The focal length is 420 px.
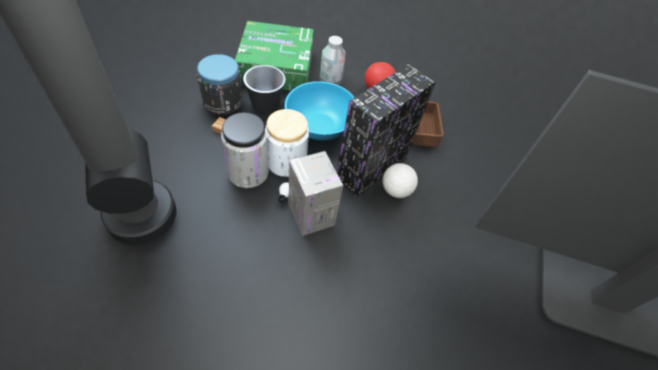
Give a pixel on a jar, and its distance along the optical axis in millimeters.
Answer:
(219, 84), 850 millimeters

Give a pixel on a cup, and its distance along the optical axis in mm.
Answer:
[264, 83], 940 mm

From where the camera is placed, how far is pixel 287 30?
39.82 inches

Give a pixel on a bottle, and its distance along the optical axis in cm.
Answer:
[333, 62], 94.5 cm

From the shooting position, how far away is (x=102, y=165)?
0.583m

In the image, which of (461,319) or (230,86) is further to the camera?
(230,86)

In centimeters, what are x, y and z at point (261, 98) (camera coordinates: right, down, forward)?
(-14.2, -18.2, 88.0)

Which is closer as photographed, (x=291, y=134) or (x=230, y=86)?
(x=291, y=134)

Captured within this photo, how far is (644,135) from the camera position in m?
0.482

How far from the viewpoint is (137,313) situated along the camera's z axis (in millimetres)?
657

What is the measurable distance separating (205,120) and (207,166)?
127 millimetres

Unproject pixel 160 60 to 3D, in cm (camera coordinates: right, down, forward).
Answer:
(-40.2, -29.7, 100.3)

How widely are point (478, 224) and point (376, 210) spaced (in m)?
0.194

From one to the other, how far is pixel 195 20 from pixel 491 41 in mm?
811

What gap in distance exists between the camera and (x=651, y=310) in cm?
73.3

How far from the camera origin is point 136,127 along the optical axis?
876 millimetres

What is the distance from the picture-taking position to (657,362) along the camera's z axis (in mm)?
691

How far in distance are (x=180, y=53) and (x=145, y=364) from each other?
720mm

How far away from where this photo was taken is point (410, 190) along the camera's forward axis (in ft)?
2.613

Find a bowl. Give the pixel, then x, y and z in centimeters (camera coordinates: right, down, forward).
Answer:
(321,108), at (-1.7, -17.3, 95.0)

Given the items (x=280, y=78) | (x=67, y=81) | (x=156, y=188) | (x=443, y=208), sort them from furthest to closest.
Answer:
(x=280, y=78), (x=443, y=208), (x=156, y=188), (x=67, y=81)
